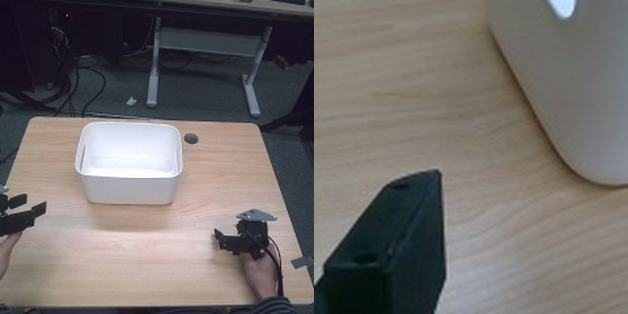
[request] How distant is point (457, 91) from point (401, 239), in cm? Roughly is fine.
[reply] 25
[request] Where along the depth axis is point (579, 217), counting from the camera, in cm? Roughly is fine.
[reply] 28
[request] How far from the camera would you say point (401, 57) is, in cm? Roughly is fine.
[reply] 34
